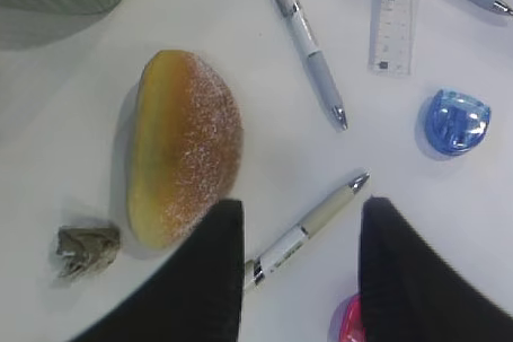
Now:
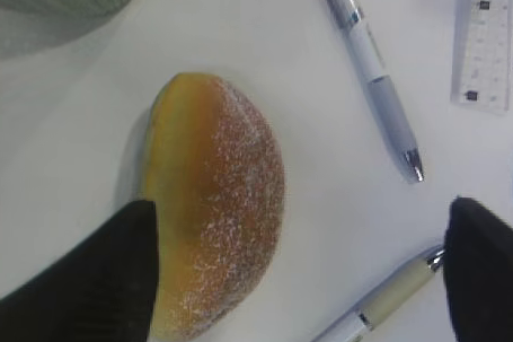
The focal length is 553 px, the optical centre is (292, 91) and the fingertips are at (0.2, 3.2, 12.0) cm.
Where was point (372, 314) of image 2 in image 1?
[310, 226]
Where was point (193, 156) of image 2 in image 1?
[172, 104]
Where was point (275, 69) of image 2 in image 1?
[234, 50]
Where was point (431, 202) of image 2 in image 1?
[353, 144]
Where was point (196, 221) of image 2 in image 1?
[177, 150]
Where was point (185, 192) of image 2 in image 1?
[168, 130]
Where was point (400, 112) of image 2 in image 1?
[329, 77]
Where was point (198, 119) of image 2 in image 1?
[176, 79]
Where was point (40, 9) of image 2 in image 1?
[54, 7]
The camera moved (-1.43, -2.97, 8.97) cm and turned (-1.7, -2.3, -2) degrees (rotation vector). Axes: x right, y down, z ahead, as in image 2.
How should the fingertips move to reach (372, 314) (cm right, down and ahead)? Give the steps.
In image 1: (310, 226)
Lens distortion: small
Without the rotation = (310, 226) rotated by (1.7, 2.3, 2) degrees = (328, 210)
Parallax in y = 210 - 314 = -104 px
Pixels from centre = 210 - 91 = 119 px
Depth = (focal length × move down - pixels from centre × move ahead) / parallax = (553 × (-2.97) - 119 × 8.97) / (-104) = (-1642.41 - 1067.43) / (-104) = -2709.84 / (-104) = 26.1 cm
Right of the camera = (x - centre x) × depth / focal length = (372 - 292) × 26.1 / 553 = 3.8 cm
Down from the camera = (y - centre y) × depth / focal length = (314 - 91) × 26.1 / 553 = 10.5 cm
From the fingertips = (right, down, depth) - fingertips = (3.8, 10.5, 26.1) - (0.2, 3.2, 12.0) = (3.6, 7.3, 14.1) cm
Between the fingers? no
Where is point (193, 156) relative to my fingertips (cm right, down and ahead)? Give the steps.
In image 1: (172, 104)
Lens distortion: small
Without the rotation = (172, 104) rotated by (1.7, 2.3, 2) degrees = (195, 84)
Parallax in y = 84 - 156 = -72 px
Pixels from centre = 84 - 91 = -7 px
Depth = (focal length × move down - pixels from centre × move ahead) / parallax = (553 × (-2.97) - (-7) × 8.97) / (-72) = (-1642.41 - (-62.79)) / (-72) = -1579.62 / (-72) = 21.9 cm
Right of the camera = (x - centre x) × depth / focal length = (193 - 292) × 21.9 / 553 = -3.9 cm
Down from the camera = (y - centre y) × depth / focal length = (156 - 91) × 21.9 / 553 = 2.6 cm
From the fingertips = (right, down, depth) - fingertips = (-3.9, 2.6, 21.9) - (0.2, 3.2, 12.0) = (-4.1, -0.6, 9.9) cm
Between the fingers? no
